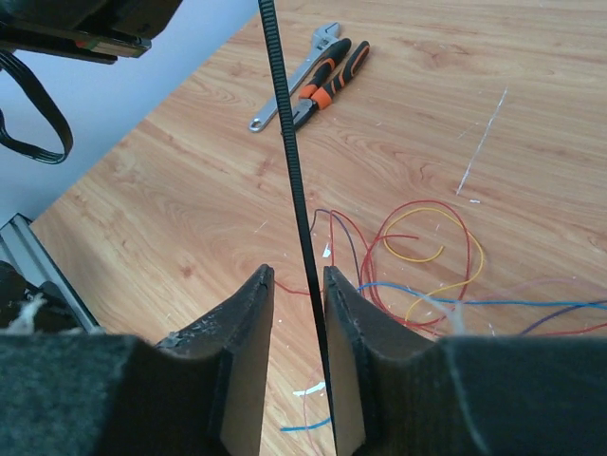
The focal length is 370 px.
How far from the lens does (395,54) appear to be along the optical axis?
541mm

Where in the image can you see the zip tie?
(285, 124)

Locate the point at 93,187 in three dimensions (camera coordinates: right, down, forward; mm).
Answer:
(-346, -63, 611)

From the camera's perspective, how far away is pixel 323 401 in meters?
0.318

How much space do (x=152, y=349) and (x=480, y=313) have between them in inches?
13.01

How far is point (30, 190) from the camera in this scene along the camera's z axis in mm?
642

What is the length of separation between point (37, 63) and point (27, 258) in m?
0.305

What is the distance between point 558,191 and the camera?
1.150 ft

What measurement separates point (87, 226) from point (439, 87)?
54.3 cm

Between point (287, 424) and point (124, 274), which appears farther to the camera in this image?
point (124, 274)

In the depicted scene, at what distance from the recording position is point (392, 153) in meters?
0.442

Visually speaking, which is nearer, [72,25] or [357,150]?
[72,25]

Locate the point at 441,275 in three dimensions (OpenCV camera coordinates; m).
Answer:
(0.132, 0.046, 0.344)

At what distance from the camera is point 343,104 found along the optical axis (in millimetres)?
517

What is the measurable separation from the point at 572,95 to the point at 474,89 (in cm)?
10.1

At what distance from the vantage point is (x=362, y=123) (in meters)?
0.485

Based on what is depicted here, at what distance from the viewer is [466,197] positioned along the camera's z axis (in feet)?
1.242

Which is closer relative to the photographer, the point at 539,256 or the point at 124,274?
the point at 539,256
